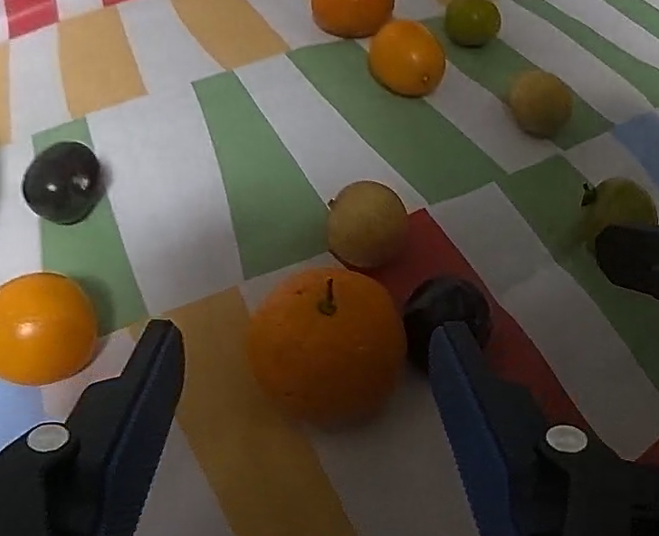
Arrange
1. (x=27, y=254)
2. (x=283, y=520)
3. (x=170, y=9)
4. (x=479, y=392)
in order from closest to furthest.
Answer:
(x=479, y=392), (x=283, y=520), (x=27, y=254), (x=170, y=9)

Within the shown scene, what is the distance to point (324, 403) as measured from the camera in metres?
0.132

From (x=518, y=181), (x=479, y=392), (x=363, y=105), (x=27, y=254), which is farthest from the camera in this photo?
(x=363, y=105)

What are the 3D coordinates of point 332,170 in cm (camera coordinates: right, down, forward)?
(0.1, -3.6, 20.7)

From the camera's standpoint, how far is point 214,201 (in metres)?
0.198

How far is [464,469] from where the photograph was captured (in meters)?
0.093

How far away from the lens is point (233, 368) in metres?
0.159

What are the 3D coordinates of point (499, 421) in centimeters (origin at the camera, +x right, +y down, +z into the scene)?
(2.7, 2.5, 8.5)

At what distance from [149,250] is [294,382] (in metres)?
0.083

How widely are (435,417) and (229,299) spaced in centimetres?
7.3

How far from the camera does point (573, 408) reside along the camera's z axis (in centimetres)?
14.9

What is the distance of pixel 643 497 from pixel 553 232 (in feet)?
0.439

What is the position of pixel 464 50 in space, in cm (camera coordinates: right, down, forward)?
(6.9, -10.8, 25.9)

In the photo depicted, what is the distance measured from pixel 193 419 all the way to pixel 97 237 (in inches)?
3.13

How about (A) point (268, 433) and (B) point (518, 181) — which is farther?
(B) point (518, 181)

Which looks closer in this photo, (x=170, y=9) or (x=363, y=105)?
(x=363, y=105)

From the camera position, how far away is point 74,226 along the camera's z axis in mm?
190

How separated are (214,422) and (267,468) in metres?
0.020

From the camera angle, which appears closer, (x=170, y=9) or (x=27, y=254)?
(x=27, y=254)

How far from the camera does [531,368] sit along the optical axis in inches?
6.20

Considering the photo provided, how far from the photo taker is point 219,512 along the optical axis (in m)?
0.134

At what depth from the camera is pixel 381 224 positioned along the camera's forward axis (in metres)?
0.168

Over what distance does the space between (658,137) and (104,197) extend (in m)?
0.243
